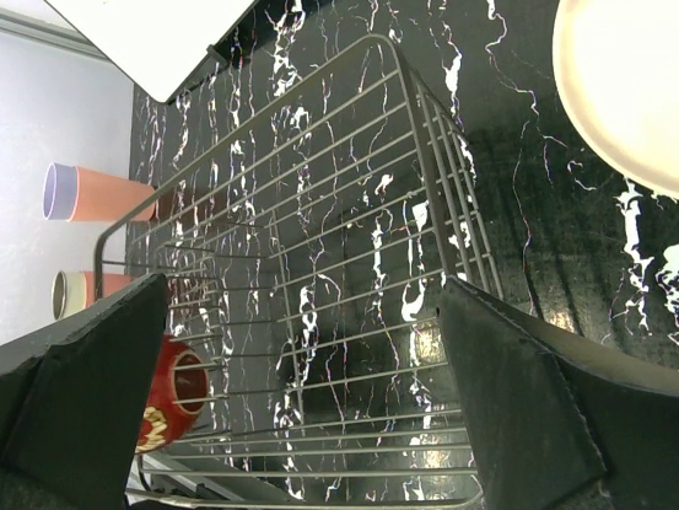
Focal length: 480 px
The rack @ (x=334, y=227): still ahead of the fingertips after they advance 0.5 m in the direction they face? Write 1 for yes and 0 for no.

0

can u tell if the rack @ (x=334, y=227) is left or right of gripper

right

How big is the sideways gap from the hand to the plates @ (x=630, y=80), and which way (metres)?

0.179 right

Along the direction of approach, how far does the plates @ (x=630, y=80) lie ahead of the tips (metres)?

0.141

